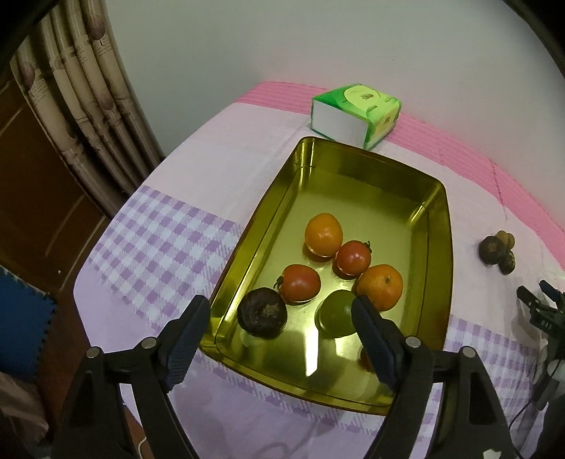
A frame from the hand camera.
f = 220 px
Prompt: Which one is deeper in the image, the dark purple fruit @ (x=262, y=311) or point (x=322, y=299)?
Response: Point (x=322, y=299), it's more distant.

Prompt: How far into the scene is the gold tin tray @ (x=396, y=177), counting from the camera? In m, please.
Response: Close to 0.223 meters.

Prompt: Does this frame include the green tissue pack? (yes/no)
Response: Yes

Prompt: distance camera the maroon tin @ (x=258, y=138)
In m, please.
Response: No maroon tin in view, so I can't say.

